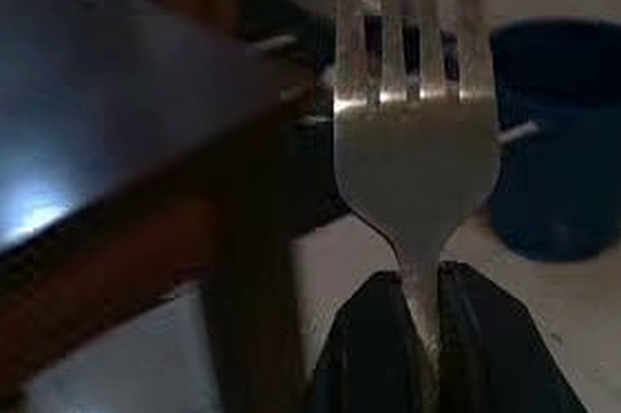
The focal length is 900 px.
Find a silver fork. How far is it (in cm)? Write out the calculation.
Position in the image: (416, 153)
Edges: (334, 153), (498, 153)
Span in the image = 498 - 334 = 164 px
Physical span ~ 2.2 cm
Distance = focal length * physical span / span in the image = 900 * 2.2 / 164 = 12.1 cm
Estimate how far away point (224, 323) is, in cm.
42.9
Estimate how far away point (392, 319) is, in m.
0.088
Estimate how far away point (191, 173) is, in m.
0.366
